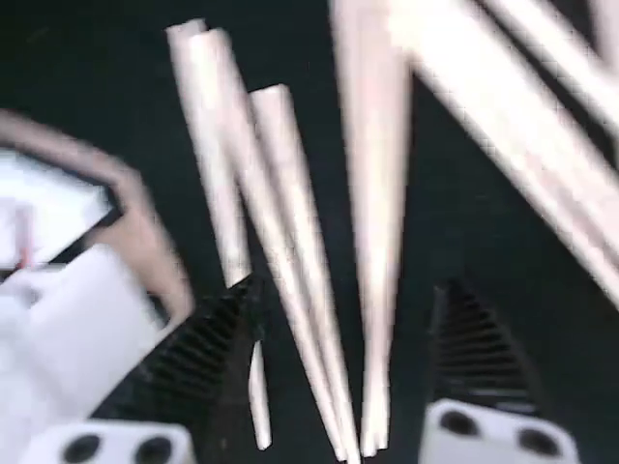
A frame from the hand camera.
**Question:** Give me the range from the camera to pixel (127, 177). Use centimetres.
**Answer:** Close to 15.3 centimetres.

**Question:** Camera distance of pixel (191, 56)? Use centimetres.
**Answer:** Close to 13.0 centimetres.

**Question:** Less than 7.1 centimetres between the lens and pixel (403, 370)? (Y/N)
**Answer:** N

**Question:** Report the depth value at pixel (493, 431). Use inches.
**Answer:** 2.9 inches or so.

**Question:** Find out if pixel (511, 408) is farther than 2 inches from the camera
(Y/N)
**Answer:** Y

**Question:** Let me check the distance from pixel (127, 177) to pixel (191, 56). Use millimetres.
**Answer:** Straight line: 49 millimetres.

